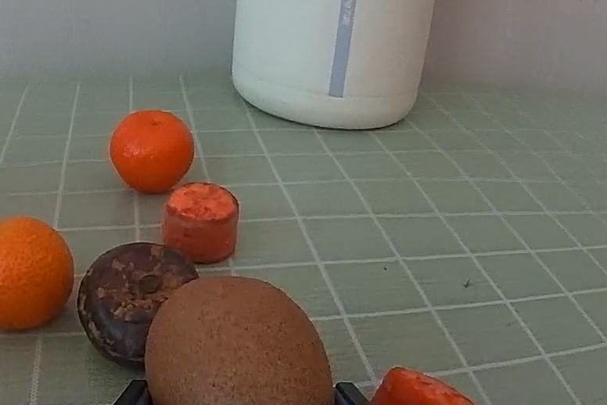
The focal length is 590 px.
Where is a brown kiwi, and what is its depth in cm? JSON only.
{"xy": [237, 369], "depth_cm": 12.5}
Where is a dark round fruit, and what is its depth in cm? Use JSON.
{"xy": [124, 287], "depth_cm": 18.2}
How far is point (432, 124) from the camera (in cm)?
38.1
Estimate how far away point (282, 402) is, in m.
0.123
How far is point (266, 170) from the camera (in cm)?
30.7
